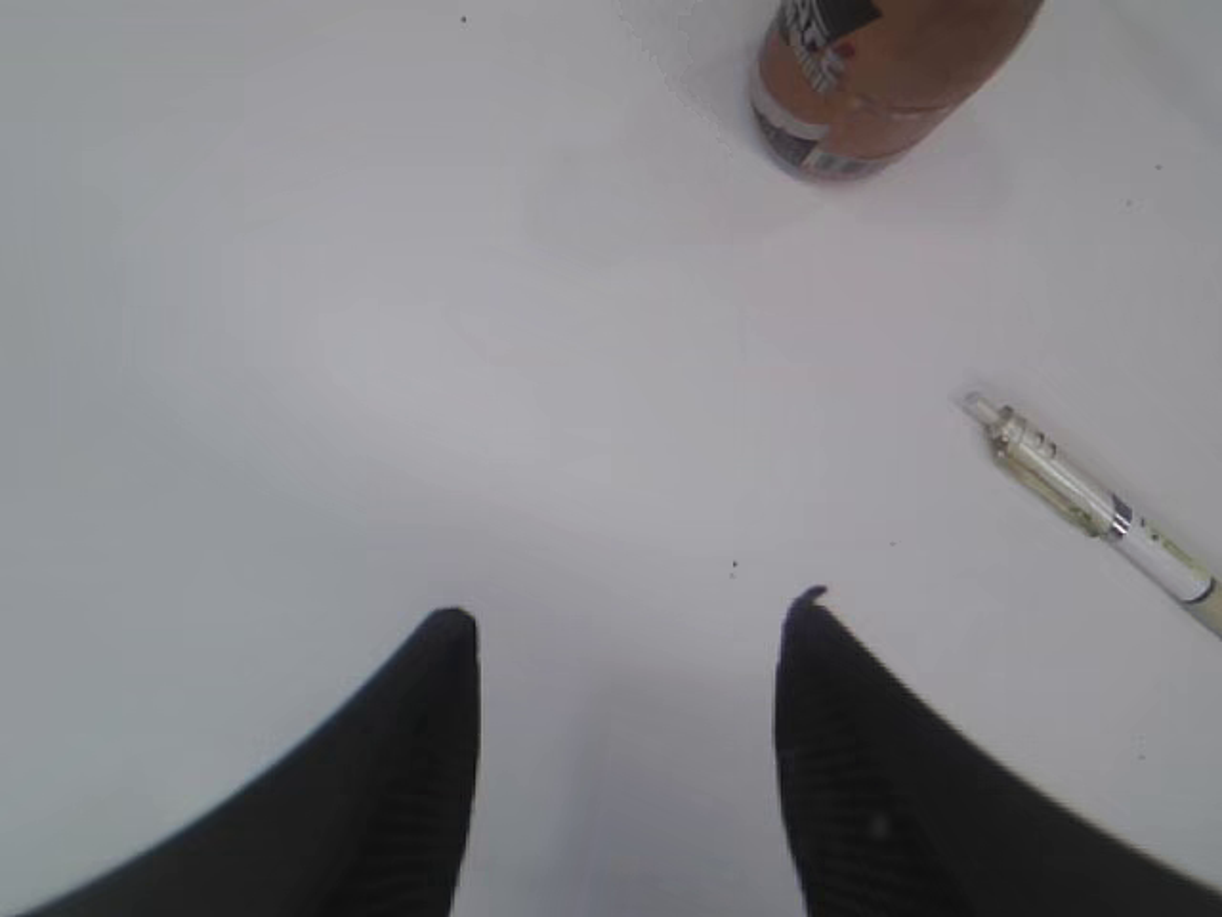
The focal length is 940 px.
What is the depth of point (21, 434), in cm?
27.2
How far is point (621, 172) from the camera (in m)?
0.29
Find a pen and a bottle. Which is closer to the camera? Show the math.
Pen: pixel (1024, 449), depth ≈ 29.2 cm
Bottle: pixel (854, 77), depth ≈ 23.6 cm
Comparison: 23.6 < 29.2
Answer: bottle
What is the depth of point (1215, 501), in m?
0.30
